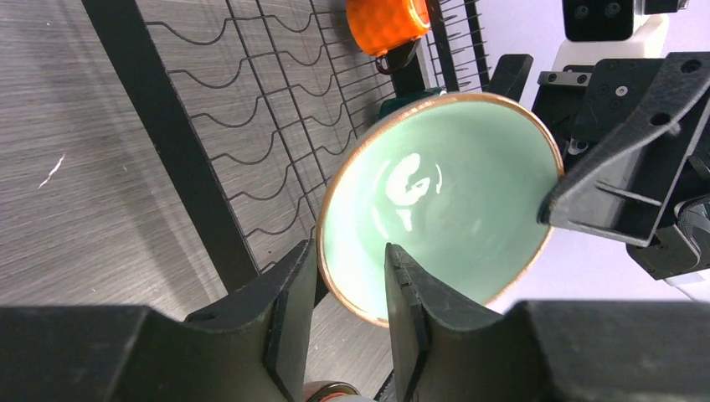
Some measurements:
<question>From the camera's view, to sweep the orange mug away from the gripper, do you sweep to the left?</question>
<answer>no</answer>
<question>Is the gripper's left side, from the camera's view, the side facing the orange mug?</question>
<answer>no</answer>
